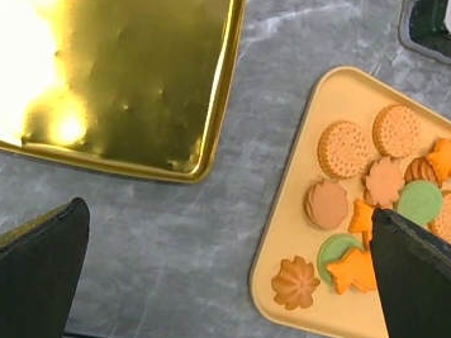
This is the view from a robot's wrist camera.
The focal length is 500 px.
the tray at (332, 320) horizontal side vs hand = Right
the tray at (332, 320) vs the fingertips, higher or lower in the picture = Lower
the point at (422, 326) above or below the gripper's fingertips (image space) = Below
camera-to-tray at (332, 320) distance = 43cm
